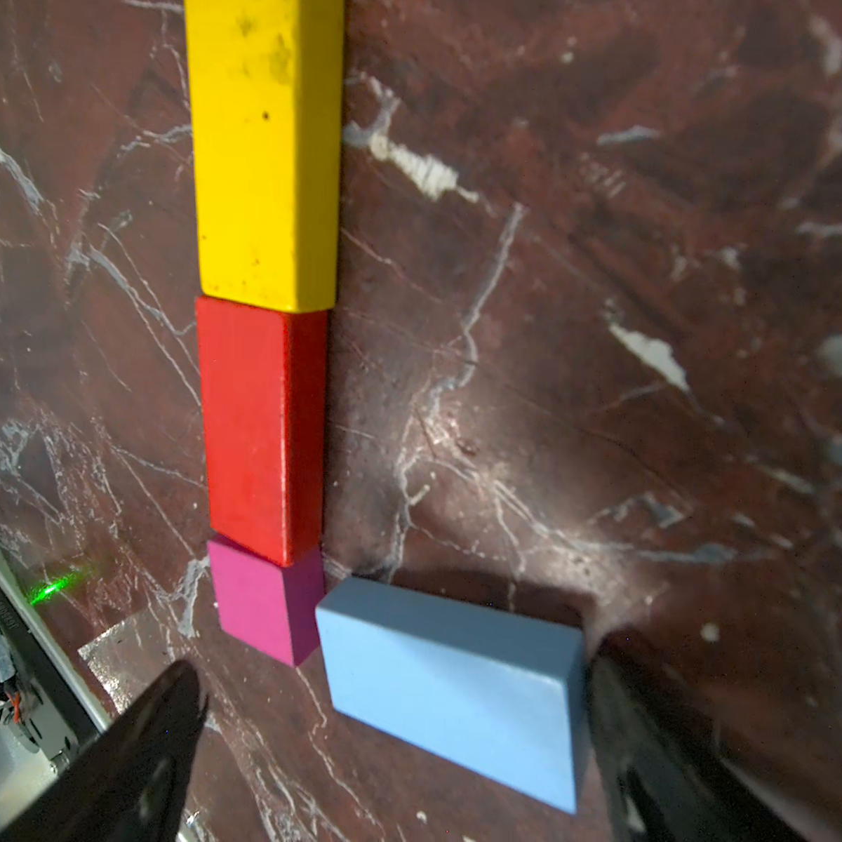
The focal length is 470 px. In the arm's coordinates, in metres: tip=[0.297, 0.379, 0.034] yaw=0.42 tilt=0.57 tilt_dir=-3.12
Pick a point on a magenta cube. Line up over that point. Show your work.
Magenta cube: pixel (268, 598)
Where the gripper would land: (414, 655)
Gap right in the picture ≈ -0.045 m
Gap up in the picture ≈ -0.002 m
Picture right, in the arm's axes = (cos(yaw), sin(yaw)) = (cos(0.42), sin(0.42)) = (0.913, 0.408)
Picture up, in the arm's axes = (-sin(yaw), cos(yaw)) = (-0.408, 0.913)
Move = gap right × picture right + gap up × picture up = -0.045 × (0.913, 0.408) + (-0.002) × (-0.408, 0.913) = (-0.040, -0.020) m
Goal = tip + move = (0.297, 0.379) + (-0.040, -0.020) = (0.257, 0.359) m
Length of the move = √((-0.040)² + (-0.020)²) = 0.045 m
Lined up before moving (within 0.02 m)? 0.045 ≥ 0.02, so no
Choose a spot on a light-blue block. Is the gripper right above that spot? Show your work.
Light-blue block: pixel (459, 676)
Where the gripper would land: (414, 655)
Gap right in the picture ≈ 0.010 m
Gap up in the picture ≈ 0.000 m
Picture right, in the arm's axes = (cos(yaw), sin(yaw)) = (cos(0.42), sin(0.42)) = (0.913, 0.408)
Picture up, in the arm's axes = (-sin(yaw), cos(yaw)) = (-0.408, 0.913)
Move = gap right × picture right + gap up × picture up = 0.010 × (0.913, 0.408) + 0.000 × (-0.408, 0.913) = (0.009, 0.004) m
Goal = tip + move = (0.297, 0.379) + (0.009, 0.004) = (0.306, 0.383) m
Length of the move = √(0.009² + 0.004²) = 0.010 m
Lined up (within 0.02 m)? 0.010 < 0.02, so yes
